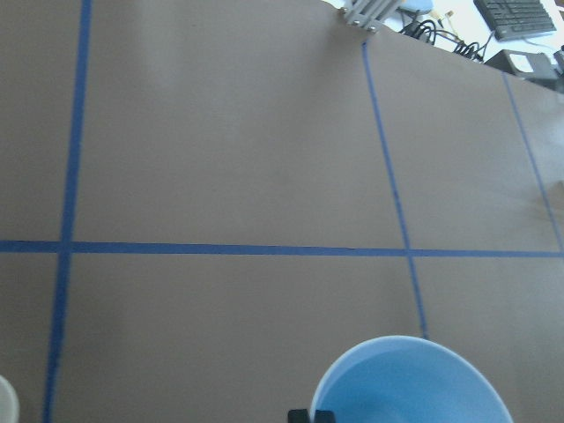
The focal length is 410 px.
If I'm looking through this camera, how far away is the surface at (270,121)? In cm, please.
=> about 49.1 centimeters
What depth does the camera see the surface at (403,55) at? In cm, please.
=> about 67.3 centimeters
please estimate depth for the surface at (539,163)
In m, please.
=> about 0.748 meters
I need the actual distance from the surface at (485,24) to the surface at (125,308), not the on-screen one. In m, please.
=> about 1.166 meters
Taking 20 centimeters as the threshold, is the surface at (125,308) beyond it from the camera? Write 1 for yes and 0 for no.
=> 1
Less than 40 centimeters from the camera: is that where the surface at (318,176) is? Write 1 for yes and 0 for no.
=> 0
